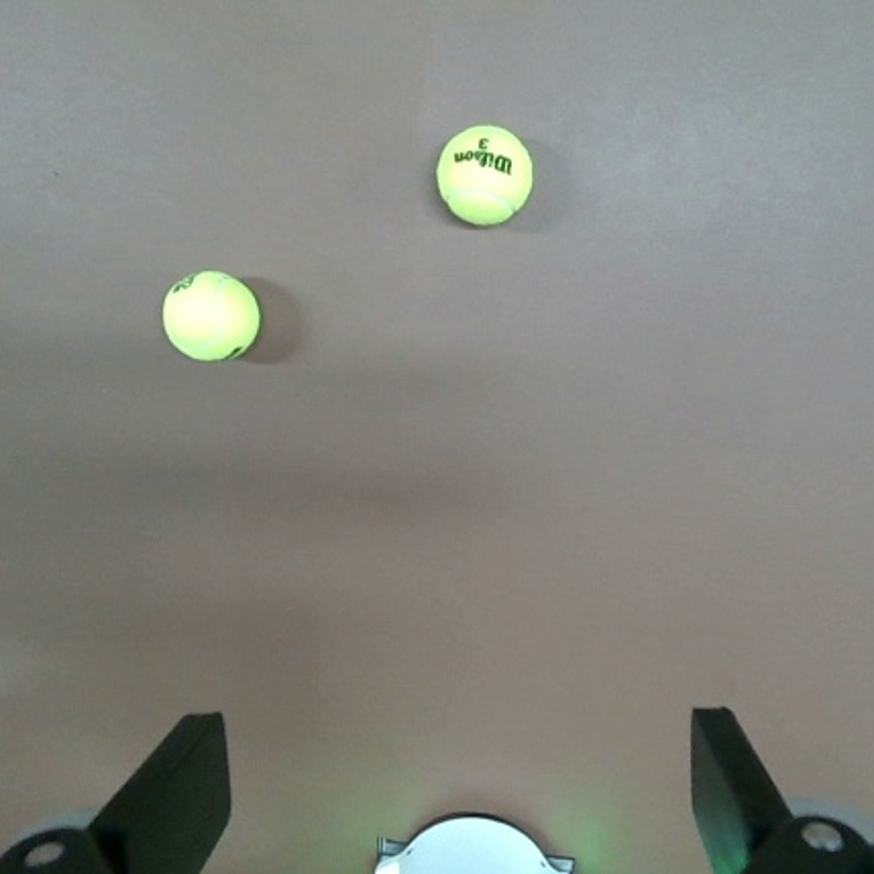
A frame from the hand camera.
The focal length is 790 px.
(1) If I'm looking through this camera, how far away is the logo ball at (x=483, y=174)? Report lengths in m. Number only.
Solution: 0.541
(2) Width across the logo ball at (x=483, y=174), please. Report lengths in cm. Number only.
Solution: 6.7
